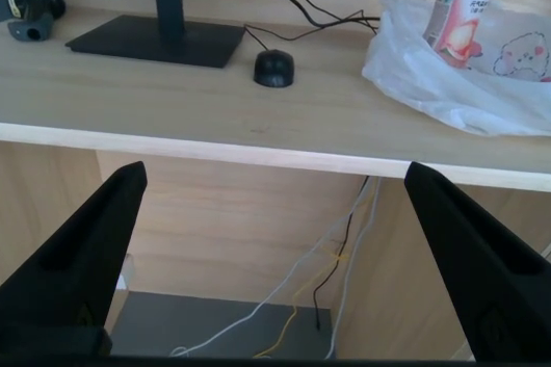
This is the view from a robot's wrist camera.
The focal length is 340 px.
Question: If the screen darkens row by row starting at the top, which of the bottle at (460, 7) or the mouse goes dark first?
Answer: the bottle

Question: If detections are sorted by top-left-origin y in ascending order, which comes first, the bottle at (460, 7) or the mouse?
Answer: the bottle

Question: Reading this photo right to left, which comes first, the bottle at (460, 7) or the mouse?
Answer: the bottle

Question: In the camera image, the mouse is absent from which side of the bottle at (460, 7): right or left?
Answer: right

